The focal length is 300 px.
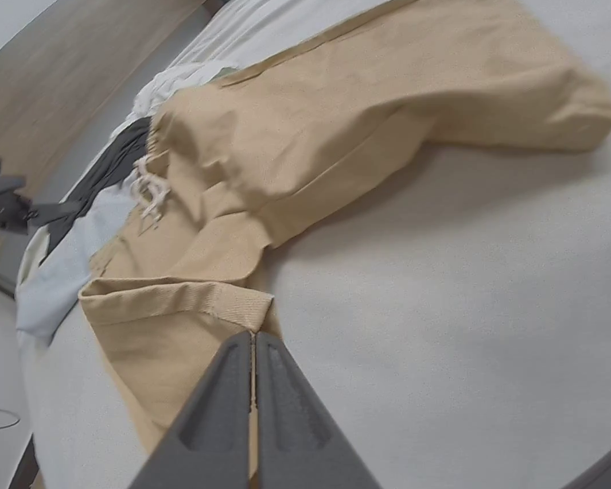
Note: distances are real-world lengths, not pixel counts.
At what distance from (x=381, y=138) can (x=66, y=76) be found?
1.042 meters

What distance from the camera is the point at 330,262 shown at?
17.5 centimetres

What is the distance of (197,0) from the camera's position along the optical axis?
3.037 feet

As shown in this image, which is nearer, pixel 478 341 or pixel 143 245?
pixel 478 341

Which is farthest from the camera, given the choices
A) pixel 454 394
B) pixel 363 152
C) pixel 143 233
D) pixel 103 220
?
pixel 103 220

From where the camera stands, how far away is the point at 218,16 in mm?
908

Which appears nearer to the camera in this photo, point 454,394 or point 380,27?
point 454,394

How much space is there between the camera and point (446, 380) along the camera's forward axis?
0.117m

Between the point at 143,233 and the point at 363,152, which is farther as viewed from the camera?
the point at 143,233

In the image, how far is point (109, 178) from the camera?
410 millimetres

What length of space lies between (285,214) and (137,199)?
0.819ft

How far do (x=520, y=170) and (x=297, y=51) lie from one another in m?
0.298

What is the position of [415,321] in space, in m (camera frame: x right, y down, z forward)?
(0.050, 0.036, 0.135)

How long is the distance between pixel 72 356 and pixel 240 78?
42.3 centimetres

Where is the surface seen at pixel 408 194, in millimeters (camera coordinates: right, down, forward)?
(58, -26, 164)

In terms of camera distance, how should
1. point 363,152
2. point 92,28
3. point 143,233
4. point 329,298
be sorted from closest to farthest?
point 363,152 < point 329,298 < point 143,233 < point 92,28

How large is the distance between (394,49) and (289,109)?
112 mm

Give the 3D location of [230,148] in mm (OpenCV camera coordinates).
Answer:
(-53, -68, 200)

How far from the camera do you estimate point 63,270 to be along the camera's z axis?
361mm

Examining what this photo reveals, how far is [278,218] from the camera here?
169 millimetres

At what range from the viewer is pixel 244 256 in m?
0.163

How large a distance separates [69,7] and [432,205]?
120.4cm

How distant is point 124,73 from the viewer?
782 millimetres
